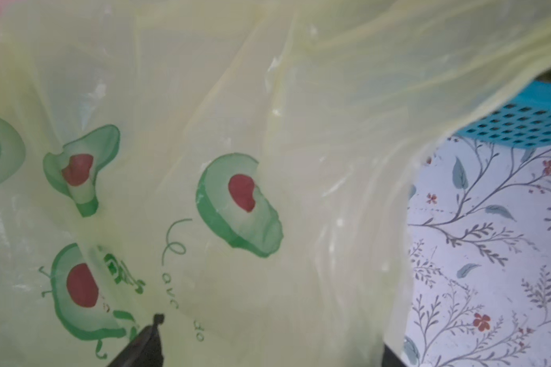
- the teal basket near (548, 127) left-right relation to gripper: Right.
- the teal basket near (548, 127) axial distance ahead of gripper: 5.6 inches.
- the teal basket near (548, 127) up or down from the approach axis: Up.
